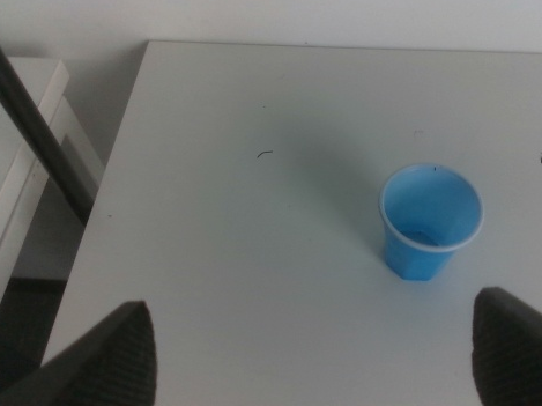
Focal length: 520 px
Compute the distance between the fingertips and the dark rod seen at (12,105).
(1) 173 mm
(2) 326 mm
2
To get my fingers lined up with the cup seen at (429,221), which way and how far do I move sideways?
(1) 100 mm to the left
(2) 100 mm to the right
2
